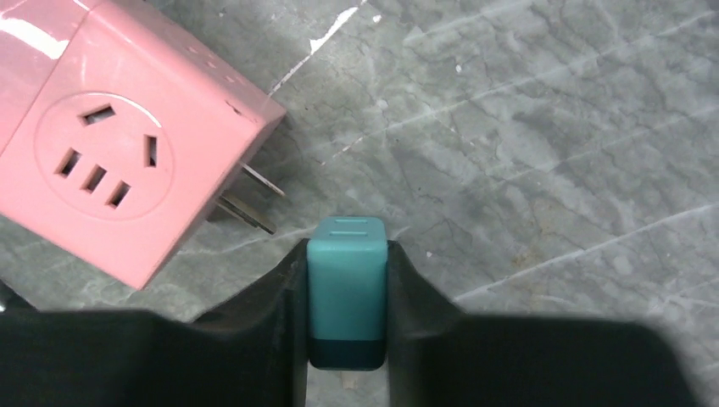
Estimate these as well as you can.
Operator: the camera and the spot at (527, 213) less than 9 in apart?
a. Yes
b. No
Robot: a
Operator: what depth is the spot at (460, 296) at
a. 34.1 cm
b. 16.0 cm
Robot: b
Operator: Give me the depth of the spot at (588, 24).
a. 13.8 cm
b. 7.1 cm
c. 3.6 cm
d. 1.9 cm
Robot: a
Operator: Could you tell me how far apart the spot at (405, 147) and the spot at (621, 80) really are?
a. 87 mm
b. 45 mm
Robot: a
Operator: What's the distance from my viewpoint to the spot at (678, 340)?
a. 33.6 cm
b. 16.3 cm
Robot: b
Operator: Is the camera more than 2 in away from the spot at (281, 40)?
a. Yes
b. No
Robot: a
